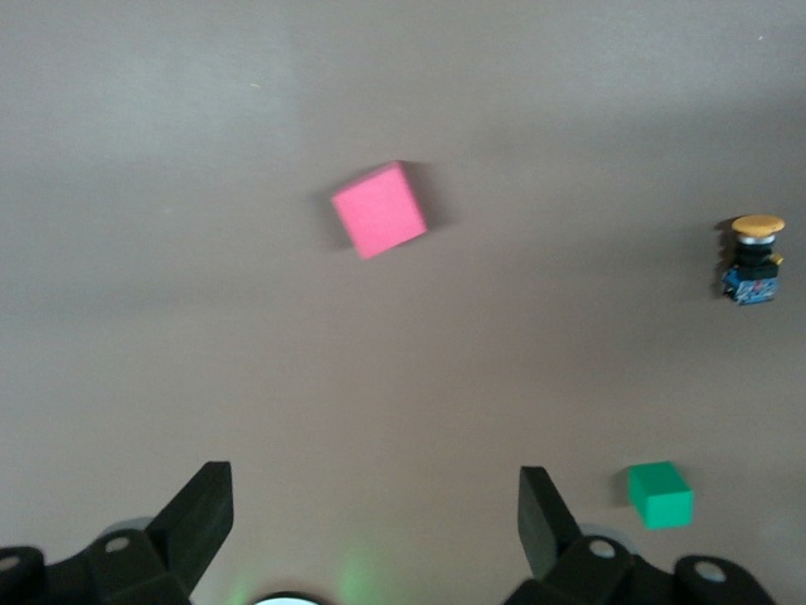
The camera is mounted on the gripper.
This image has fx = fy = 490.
<question>Give me the width of the green cube, please. Answer in inches.</question>
<answer>2.7 in</answer>
<question>Looking at this photo, what's the depth of the green cube? Answer in inches.</question>
<answer>20.9 in</answer>
